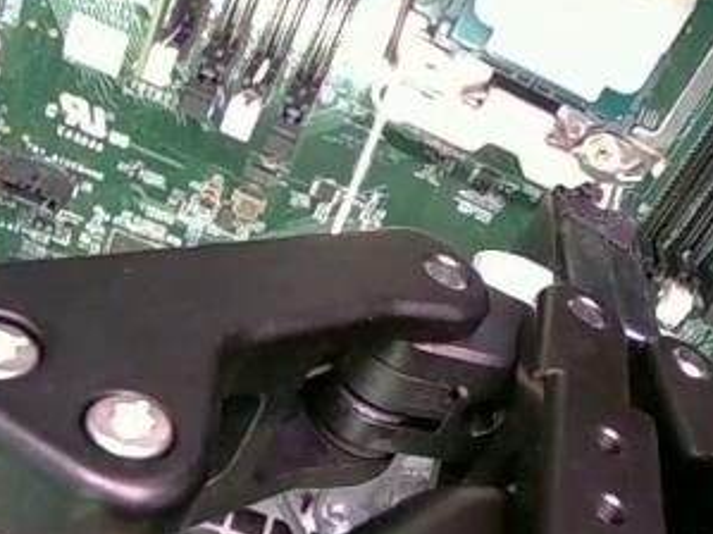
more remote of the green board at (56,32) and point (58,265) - The green board at (56,32).
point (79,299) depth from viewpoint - 86 millimeters.
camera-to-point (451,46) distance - 216 millimeters.
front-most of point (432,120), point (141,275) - Point (141,275).
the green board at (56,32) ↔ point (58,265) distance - 161 millimeters.
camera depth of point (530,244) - 163 millimeters.
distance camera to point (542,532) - 77 millimeters.
